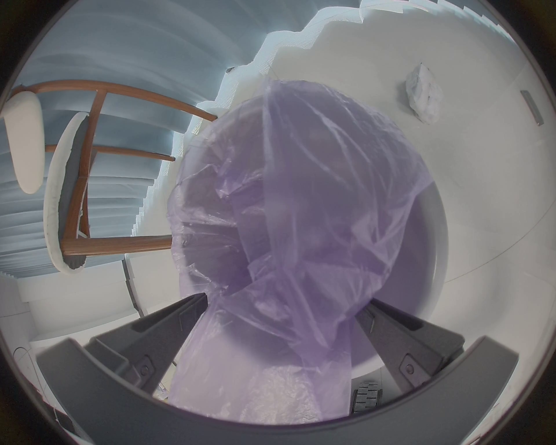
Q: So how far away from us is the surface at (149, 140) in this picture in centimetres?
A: 48.3
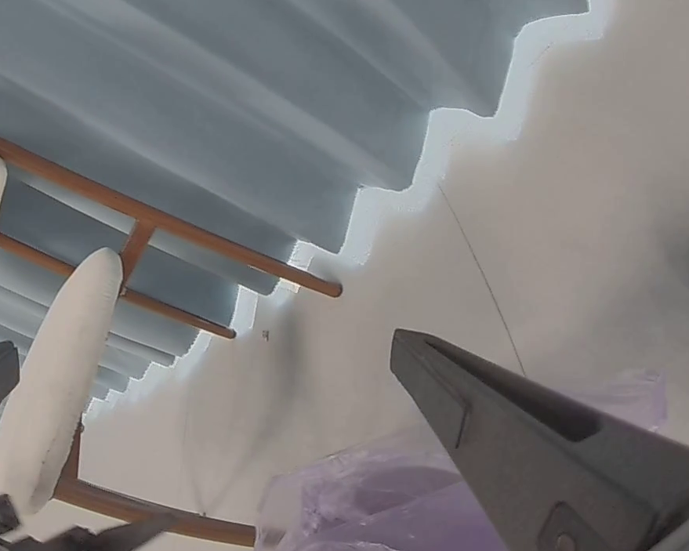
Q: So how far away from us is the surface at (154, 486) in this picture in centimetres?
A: 97.4
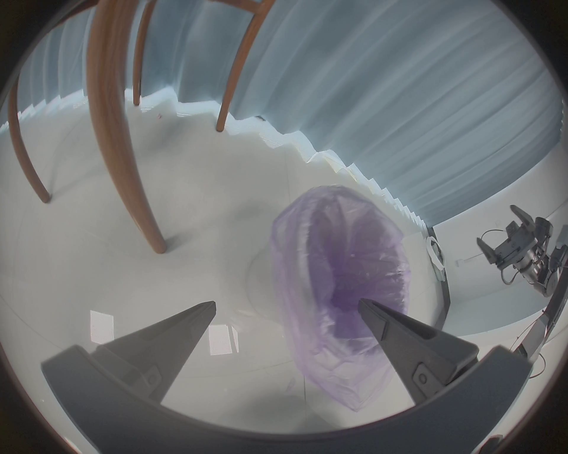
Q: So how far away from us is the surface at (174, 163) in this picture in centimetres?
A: 33.9
